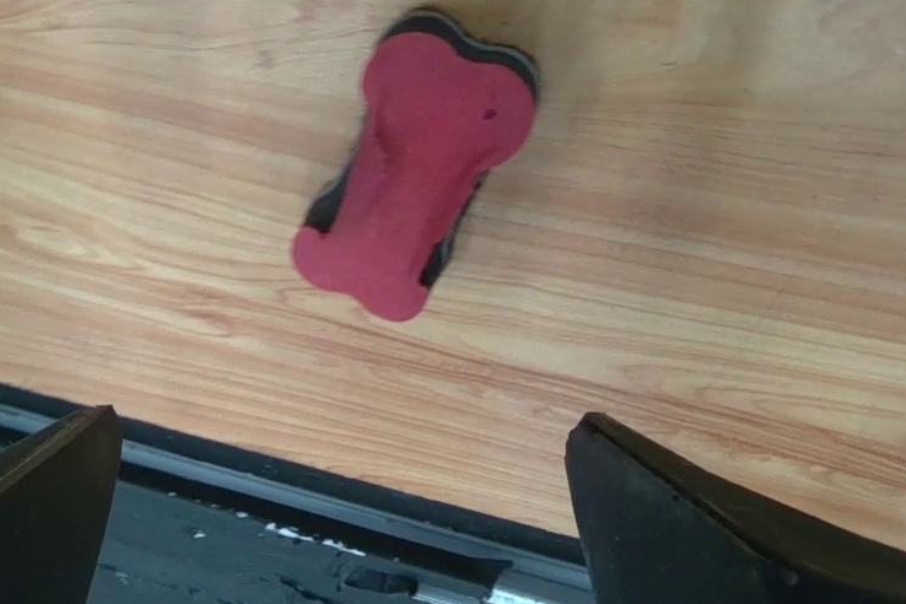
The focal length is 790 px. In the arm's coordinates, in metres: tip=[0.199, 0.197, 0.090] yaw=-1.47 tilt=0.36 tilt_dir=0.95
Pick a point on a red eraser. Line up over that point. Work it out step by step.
Red eraser: pixel (452, 82)
Spot straight below the gripper: (404, 262)
Gap right in the picture ≈ 0.009 m
Gap up in the picture ≈ 0.045 m
Picture right, in the arm's axes = (cos(yaw), sin(yaw)) = (cos(-1.47), sin(-1.47)) = (0.101, -0.995)
Picture up, in the arm's axes = (-sin(yaw), cos(yaw)) = (0.995, 0.101)
Move = gap right × picture right + gap up × picture up = 0.009 × (0.101, -0.995) + 0.045 × (0.995, 0.101) = (0.046, -0.004) m
Target = tip + move = (0.199, 0.197) + (0.046, -0.004) = (0.245, 0.193) m
Length of the move = √(0.046² + (-0.004)²) = 0.046 m
Lined up to begin with (within 0.02 m)? 0.046 ≥ 0.02, so no
